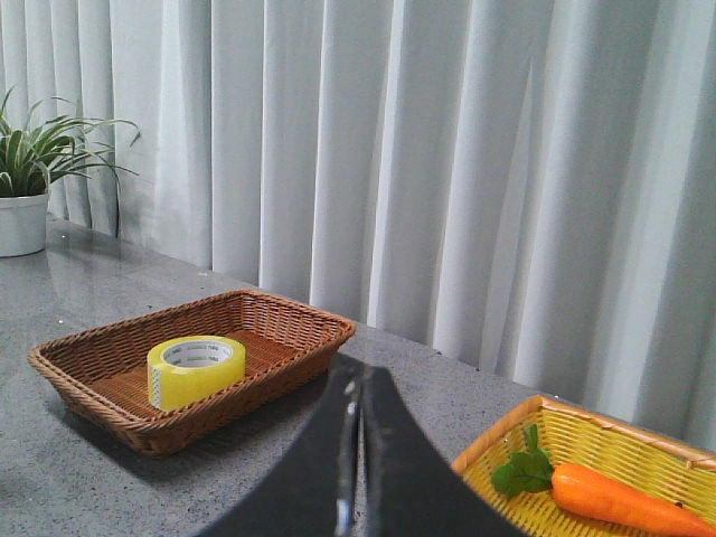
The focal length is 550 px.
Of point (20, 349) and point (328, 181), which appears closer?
point (20, 349)

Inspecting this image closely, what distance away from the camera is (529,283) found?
753 mm

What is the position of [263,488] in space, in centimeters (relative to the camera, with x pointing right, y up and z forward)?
(-1.3, -3.0, 7.2)

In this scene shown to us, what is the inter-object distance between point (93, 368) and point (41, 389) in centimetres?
6.7

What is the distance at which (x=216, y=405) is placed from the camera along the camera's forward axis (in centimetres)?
55.3

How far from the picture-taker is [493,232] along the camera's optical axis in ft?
2.627

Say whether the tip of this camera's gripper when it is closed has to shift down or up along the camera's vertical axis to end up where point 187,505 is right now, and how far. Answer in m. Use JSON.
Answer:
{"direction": "down", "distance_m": 0.190}

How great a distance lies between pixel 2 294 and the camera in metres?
0.960

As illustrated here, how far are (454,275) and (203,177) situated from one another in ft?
1.917

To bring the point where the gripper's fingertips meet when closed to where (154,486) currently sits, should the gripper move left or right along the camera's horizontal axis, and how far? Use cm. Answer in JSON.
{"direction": "left", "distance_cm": 19.5}

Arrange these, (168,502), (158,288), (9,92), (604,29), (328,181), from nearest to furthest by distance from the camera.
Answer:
(168,502) → (604,29) → (328,181) → (158,288) → (9,92)

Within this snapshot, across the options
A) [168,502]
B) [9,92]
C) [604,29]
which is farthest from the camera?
[9,92]

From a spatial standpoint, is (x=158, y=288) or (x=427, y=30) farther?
(x=158, y=288)

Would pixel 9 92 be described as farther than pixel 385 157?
Yes

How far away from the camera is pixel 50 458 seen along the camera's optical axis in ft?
1.794

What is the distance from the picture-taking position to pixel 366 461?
3.98 inches

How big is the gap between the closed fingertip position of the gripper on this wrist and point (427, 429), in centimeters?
55.5

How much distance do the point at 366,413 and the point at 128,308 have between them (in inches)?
36.74

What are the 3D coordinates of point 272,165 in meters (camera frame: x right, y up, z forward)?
(-0.163, 0.165, 0.988)

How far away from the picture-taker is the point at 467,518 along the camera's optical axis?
65mm

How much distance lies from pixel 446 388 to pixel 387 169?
34.2cm

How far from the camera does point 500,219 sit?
796 millimetres

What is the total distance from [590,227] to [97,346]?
0.638 meters

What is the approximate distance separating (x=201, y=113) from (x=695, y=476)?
98.2 cm

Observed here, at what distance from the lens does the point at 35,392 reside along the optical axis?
0.664m

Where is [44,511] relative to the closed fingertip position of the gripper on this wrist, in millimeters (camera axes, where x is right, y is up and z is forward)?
(-276, -189, 359)

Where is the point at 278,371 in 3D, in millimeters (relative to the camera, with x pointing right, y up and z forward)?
(-95, -130, 617)
